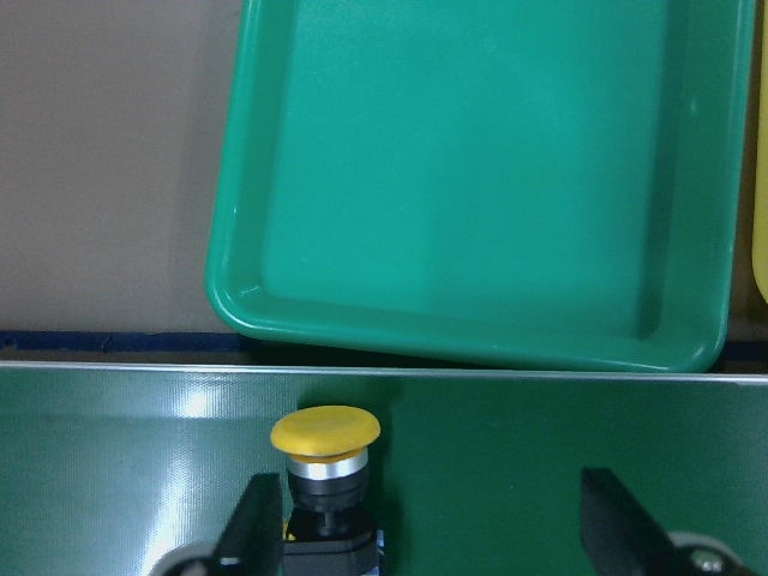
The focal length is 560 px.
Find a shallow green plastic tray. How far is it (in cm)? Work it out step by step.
Position in the image: (481, 180)
Endpoints: (223, 157), (737, 189)
Span in pixels = sqrt((737 - 223)**2 + (189 - 157)**2) = 515 px
True span ~ 24.8 cm
Depth = focal length * true span / span in pixels = 560 * 24.8 / 515 = 27.0 cm
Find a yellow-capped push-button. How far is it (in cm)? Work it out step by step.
Position in the image: (321, 432)
Endpoints: (271, 434), (378, 434)
Span in pixels = 378 - 271 = 107 px
True span ~ 3.8 cm
Depth = focal length * true span / span in pixels = 560 * 3.8 / 107 = 19.9 cm
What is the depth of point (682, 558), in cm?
10.3
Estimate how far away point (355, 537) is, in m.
0.19
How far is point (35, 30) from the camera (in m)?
0.30
